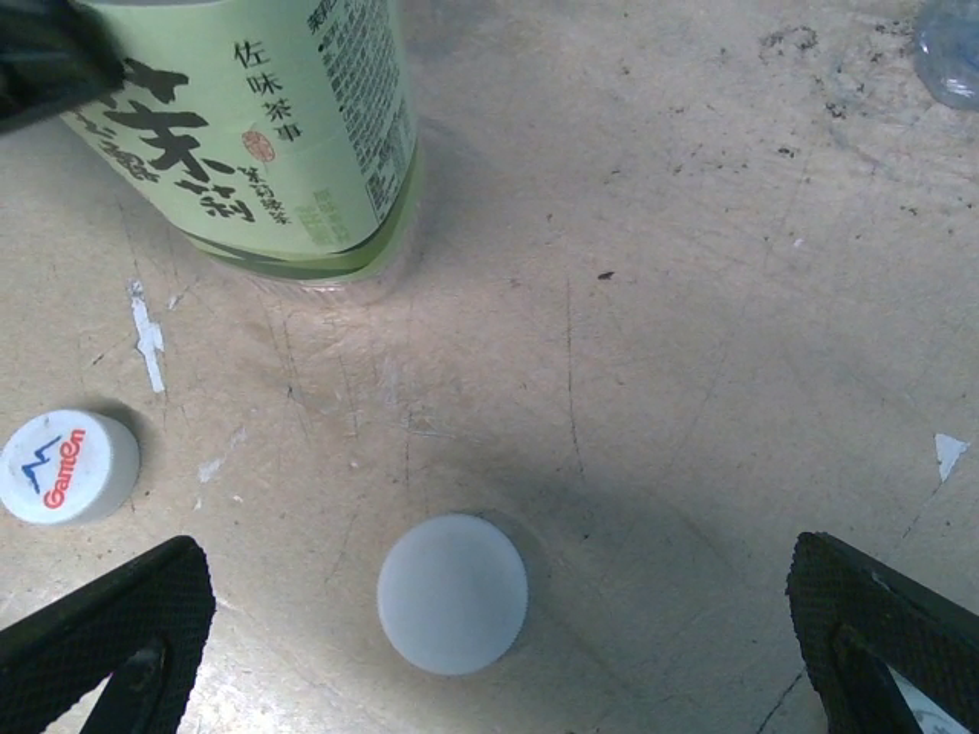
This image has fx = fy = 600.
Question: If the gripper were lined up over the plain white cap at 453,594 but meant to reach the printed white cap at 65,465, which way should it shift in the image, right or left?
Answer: left

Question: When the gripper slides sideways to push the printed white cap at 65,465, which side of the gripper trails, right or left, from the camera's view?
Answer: right

